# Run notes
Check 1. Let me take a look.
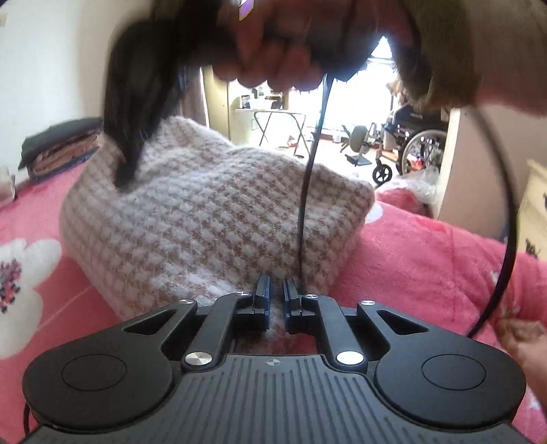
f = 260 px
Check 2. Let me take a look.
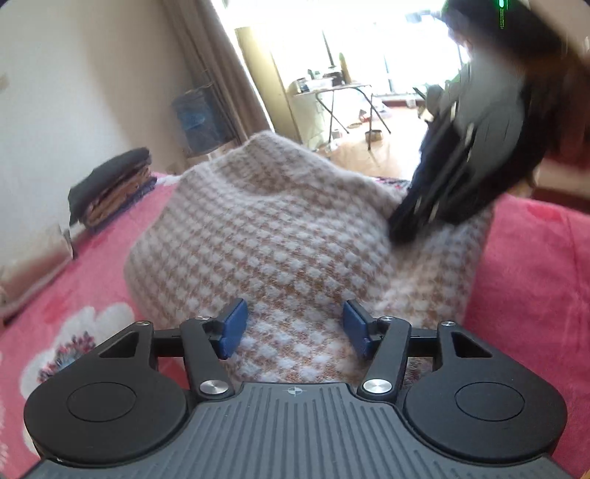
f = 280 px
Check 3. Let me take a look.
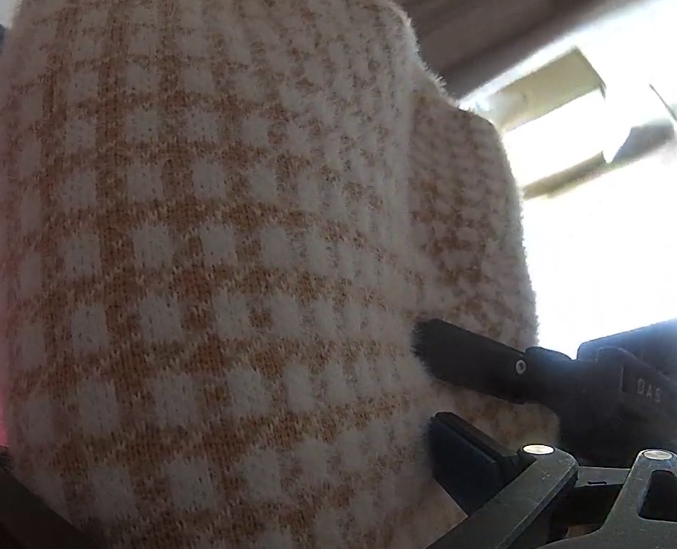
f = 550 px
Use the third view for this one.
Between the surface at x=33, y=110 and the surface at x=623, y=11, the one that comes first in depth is the surface at x=33, y=110.
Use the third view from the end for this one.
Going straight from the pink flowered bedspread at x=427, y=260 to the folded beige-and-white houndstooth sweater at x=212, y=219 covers 211 millimeters.
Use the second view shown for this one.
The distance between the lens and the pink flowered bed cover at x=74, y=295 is 360 millimeters.
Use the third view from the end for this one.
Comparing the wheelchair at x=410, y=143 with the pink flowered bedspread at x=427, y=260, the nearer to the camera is the pink flowered bedspread.
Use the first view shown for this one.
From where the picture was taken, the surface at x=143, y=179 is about 194 millimeters away.
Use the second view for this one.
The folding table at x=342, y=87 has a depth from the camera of 1486 millimeters.
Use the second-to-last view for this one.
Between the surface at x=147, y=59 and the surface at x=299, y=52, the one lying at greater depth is the surface at x=299, y=52.
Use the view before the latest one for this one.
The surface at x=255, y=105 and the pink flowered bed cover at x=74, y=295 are 1431 millimeters apart.
